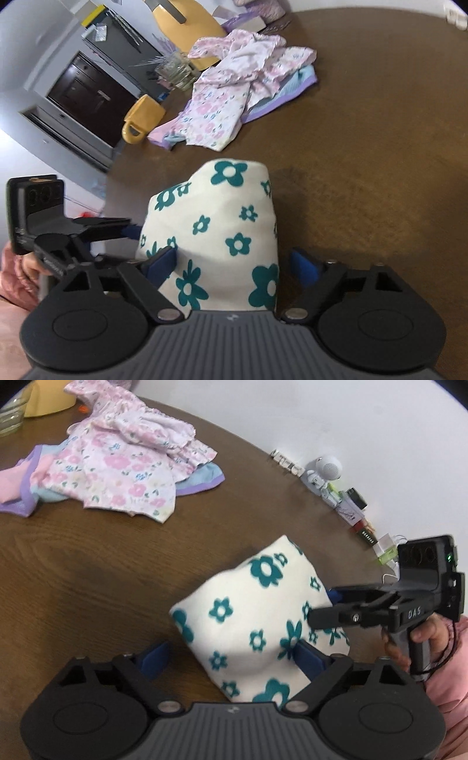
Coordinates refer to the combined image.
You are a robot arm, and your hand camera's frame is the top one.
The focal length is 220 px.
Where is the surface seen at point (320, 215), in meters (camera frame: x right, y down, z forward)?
(0.071, 0.014, 0.169)

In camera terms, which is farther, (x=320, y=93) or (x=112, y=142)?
(x=112, y=142)

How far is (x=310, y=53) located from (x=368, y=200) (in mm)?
234

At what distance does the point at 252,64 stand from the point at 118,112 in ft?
14.695

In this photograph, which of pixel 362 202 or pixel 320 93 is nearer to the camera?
pixel 362 202

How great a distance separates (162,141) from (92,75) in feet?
14.492

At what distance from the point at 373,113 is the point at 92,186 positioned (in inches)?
147.46

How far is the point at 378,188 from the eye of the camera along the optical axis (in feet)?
0.482

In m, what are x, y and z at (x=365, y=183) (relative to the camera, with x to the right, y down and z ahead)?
(0.108, -0.012, 0.156)

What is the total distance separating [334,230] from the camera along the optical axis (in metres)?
0.156

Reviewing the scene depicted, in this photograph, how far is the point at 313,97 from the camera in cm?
24.0

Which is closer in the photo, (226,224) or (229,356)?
(229,356)

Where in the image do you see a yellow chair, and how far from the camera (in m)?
[140,120], 0.522 m

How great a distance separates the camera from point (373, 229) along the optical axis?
136 millimetres

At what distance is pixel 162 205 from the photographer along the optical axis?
0.559 feet

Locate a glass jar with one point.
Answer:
(175, 70)

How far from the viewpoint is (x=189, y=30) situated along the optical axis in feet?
1.469

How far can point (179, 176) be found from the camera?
0.335m

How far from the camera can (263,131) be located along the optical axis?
0.264 meters
